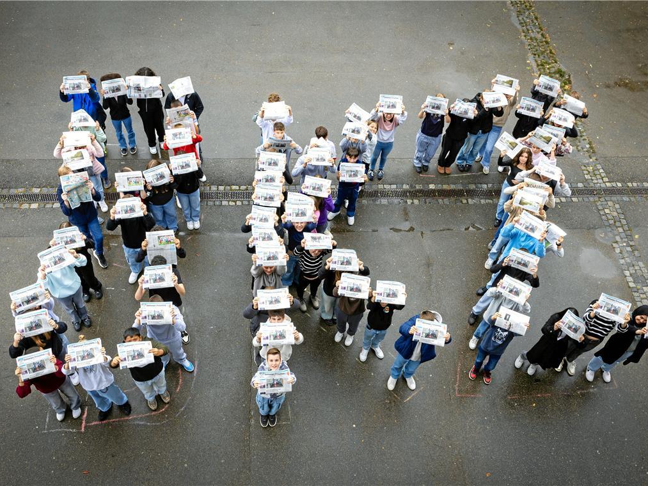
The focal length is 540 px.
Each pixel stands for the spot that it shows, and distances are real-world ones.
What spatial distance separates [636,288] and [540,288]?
1.75m

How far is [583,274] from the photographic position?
31.1 feet

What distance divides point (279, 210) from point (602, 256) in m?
6.02

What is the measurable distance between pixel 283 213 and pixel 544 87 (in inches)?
232

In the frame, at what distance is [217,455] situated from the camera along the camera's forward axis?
7.11m

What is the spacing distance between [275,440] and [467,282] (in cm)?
419

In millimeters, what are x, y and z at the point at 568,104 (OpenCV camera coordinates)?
(4687, -2657, 10153)

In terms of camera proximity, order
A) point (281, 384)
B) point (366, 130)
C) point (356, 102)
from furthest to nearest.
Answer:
point (356, 102)
point (366, 130)
point (281, 384)

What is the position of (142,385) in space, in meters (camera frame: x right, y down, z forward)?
(-2.32, 1.82, 6.91)

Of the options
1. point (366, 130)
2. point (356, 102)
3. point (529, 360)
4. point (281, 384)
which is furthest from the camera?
point (356, 102)

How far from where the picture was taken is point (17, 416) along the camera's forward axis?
24.0 feet

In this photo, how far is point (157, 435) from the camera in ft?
23.7

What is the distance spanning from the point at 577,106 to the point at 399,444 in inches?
283

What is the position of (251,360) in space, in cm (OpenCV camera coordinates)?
(-108, 175, 800)

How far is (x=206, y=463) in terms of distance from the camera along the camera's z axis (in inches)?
277

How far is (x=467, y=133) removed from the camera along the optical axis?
34.2 ft

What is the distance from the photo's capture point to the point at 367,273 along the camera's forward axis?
7.56m

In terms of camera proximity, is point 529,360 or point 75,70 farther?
point 75,70

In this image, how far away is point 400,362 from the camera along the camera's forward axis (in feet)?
24.4

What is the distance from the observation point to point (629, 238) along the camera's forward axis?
10.1 metres

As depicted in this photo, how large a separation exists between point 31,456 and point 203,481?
2.23 m

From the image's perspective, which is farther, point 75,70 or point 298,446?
point 75,70

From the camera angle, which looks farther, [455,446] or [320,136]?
[320,136]
